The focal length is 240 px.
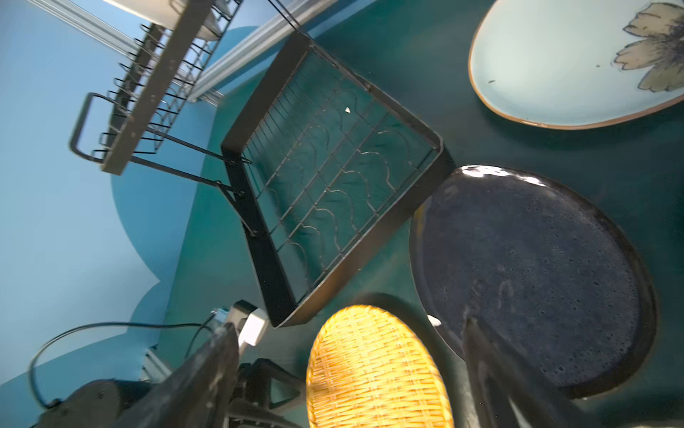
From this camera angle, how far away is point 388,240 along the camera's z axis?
311 mm

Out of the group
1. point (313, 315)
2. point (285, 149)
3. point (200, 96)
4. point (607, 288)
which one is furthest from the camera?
point (200, 96)

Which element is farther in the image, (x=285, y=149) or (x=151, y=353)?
(x=151, y=353)

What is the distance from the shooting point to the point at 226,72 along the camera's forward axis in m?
0.633

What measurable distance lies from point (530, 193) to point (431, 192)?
0.290ft

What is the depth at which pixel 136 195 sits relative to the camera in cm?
65.2

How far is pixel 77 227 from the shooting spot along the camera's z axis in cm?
56.9

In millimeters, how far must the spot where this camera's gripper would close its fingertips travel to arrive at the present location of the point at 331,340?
247

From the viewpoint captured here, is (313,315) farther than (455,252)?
Yes

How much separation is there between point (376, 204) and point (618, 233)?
222 millimetres

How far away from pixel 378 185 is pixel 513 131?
0.528 ft

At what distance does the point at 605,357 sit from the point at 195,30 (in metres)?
0.432

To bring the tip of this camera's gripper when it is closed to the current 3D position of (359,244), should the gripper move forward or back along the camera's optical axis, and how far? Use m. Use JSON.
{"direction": "forward", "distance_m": 0.164}

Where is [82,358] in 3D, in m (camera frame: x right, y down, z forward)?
(-0.618, 0.359, 0.567)

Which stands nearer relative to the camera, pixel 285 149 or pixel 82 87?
pixel 285 149

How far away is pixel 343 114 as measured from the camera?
0.408 m

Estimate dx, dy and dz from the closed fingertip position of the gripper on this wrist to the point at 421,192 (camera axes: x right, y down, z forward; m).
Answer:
(0.082, -0.054, 0.156)

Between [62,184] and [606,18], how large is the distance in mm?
968

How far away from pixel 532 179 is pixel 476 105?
0.106 meters

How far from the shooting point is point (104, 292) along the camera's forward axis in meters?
0.599

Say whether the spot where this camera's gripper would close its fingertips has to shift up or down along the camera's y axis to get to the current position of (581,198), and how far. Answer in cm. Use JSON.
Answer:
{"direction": "up", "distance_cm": 4.8}

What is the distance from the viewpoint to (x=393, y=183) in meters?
0.320

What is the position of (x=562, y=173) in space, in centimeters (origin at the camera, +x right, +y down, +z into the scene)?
(20.4, -2.0, 22.4)

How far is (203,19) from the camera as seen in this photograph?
233 mm

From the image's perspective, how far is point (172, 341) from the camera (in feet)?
1.951

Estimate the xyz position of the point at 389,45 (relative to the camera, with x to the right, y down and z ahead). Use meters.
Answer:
(0.074, -0.229, 0.393)

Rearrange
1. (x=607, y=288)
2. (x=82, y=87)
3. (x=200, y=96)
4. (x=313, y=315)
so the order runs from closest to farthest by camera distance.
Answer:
(x=607, y=288) < (x=313, y=315) < (x=82, y=87) < (x=200, y=96)
